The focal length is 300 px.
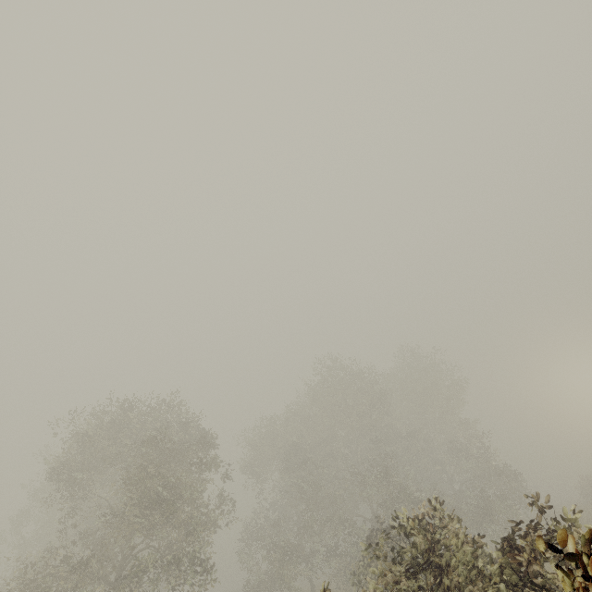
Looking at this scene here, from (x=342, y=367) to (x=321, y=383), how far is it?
2.70 meters

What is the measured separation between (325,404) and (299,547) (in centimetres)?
1078

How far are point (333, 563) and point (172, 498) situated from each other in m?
16.5

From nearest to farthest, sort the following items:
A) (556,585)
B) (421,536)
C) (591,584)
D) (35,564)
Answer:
(591,584), (556,585), (421,536), (35,564)

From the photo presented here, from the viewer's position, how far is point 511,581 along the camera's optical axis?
5.06 m

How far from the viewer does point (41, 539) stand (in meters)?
25.0

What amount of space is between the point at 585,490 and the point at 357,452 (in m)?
26.1

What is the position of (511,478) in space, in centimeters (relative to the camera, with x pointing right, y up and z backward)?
(1833, -1551, -2512)

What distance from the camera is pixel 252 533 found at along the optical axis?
25.6m

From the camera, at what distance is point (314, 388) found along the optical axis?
27328mm

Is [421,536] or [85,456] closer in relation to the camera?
[421,536]

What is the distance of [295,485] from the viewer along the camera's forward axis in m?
23.3

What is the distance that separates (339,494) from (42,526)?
23754 millimetres

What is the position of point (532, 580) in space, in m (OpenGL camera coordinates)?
(3.85, -4.64, -4.83)

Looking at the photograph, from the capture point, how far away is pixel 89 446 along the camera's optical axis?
49.8ft

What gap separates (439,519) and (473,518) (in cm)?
2391

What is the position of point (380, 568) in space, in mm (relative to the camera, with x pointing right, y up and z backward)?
(1727, -5558, -6039)

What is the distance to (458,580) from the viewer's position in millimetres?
5777

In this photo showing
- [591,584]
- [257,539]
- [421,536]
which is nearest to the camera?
[591,584]

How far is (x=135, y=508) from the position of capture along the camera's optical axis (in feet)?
44.2

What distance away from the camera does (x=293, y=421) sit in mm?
29281

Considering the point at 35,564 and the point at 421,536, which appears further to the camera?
the point at 35,564

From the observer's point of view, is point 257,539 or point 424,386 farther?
point 424,386
